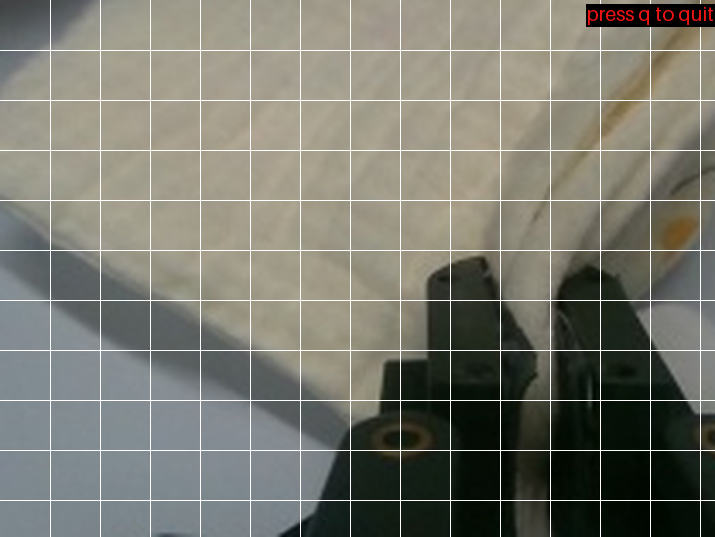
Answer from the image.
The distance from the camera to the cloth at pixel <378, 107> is 7 inches.
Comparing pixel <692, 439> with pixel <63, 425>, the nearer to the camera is pixel <692, 439>.
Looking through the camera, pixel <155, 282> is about 6 inches away.
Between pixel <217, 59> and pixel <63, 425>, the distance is 4 inches.
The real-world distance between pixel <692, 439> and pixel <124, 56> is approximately 6 inches.
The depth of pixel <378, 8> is 7 inches.
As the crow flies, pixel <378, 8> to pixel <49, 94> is 3 inches.
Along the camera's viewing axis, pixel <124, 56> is 7 inches out.
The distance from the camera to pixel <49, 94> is 7 inches.
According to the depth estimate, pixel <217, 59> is 7 inches from the camera.
